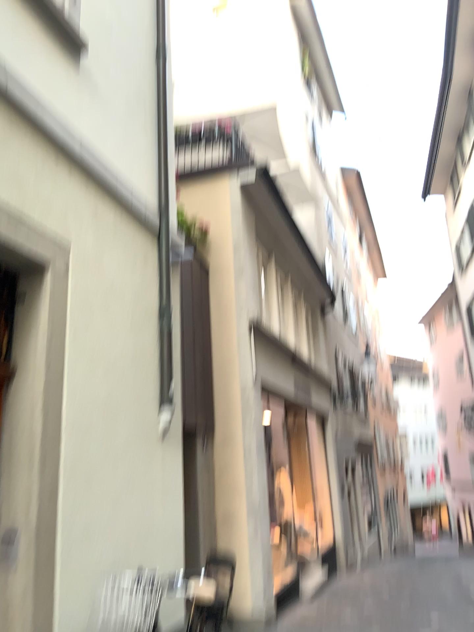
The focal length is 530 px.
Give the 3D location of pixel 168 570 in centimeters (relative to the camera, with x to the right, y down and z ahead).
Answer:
(-54, 197, 407)

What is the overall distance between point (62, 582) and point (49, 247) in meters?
1.87

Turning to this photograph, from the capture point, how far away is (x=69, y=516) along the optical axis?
2.99m

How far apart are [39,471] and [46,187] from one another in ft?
5.44

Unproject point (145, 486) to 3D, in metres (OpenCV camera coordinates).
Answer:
(-0.68, 1.28, 3.92)

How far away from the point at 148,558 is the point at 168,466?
2.45 ft

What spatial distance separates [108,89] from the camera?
4.25 m

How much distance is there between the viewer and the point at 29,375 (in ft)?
9.88

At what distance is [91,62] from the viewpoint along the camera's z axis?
403 cm

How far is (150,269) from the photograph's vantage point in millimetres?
4641

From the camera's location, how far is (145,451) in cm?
401

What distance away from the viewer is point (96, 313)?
359 centimetres

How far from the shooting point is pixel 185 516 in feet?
14.5

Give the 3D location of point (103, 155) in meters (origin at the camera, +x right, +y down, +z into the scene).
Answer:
(-1.02, -1.21, 4.02)

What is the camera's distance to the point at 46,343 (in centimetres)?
308

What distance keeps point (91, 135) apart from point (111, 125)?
1.36 ft

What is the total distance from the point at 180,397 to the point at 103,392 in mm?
1221
